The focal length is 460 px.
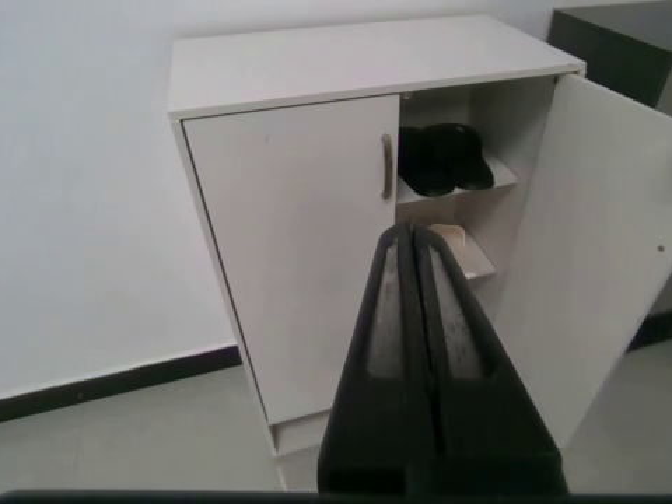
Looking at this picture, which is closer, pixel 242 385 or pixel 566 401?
pixel 566 401

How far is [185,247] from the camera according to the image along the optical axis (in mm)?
854

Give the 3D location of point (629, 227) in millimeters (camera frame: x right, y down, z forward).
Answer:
(344, -29, 510)

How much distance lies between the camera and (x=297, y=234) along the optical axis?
55.9cm

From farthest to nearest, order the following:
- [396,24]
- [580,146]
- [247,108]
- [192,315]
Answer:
1. [192,315]
2. [396,24]
3. [580,146]
4. [247,108]

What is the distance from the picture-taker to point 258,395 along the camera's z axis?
0.74 m

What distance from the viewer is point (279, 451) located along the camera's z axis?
902 mm

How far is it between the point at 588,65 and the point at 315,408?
0.72 m

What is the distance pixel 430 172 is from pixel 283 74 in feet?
0.94

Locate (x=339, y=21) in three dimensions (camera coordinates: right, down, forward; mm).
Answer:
(6, -338, 677)

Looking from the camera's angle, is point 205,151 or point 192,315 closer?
point 205,151

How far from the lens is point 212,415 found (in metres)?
0.99

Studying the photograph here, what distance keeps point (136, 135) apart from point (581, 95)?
2.028ft

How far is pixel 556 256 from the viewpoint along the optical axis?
64.4cm

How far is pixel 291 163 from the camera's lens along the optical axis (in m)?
0.50

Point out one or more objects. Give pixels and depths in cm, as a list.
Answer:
- cabinet (346, 63): 52.0 cm
- black slippers (445, 158): 71.0 cm
- door (615, 252): 53.9 cm

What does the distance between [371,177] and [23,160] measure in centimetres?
52.1

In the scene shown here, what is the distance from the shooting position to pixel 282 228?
54.6 centimetres
